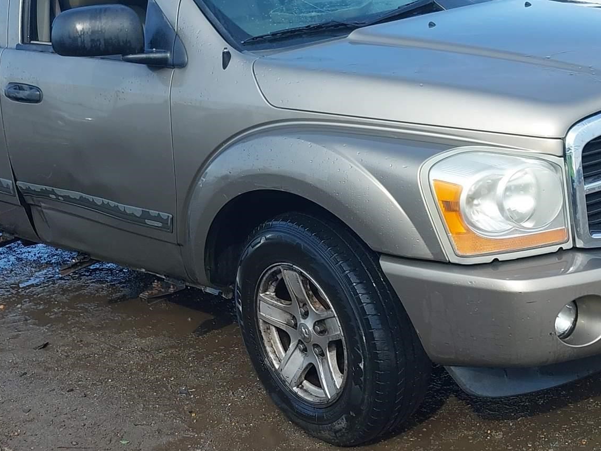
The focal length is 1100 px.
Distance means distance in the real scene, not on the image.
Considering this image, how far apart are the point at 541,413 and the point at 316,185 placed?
1246mm

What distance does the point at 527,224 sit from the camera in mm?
3159

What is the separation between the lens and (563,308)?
3.12m

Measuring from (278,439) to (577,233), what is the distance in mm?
1374

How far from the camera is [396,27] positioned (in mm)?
3936

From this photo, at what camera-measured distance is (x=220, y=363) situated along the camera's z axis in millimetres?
4673

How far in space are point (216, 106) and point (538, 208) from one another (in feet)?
4.08

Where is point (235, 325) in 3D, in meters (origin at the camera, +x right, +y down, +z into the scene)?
(-0.30, 0.46, 5.04)

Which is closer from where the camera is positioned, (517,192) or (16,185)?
(517,192)

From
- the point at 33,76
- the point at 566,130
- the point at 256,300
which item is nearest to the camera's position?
the point at 566,130

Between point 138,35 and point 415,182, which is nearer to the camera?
point 415,182

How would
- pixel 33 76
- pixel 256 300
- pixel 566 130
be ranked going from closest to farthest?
1. pixel 566 130
2. pixel 256 300
3. pixel 33 76

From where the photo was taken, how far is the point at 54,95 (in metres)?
4.49

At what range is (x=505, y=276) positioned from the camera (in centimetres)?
312

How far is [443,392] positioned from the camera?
4.20m

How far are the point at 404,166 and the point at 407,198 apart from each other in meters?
0.09

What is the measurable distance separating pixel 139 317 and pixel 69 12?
6.04ft

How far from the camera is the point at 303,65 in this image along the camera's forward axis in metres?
3.67

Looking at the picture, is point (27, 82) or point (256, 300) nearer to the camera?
point (256, 300)

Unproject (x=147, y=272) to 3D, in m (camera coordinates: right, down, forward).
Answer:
(-0.64, 0.20, 4.62)

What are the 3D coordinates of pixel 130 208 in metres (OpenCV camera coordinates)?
(-0.67, -0.07, 4.34)

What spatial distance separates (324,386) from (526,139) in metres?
1.13

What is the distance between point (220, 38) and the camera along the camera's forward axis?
3.90 m
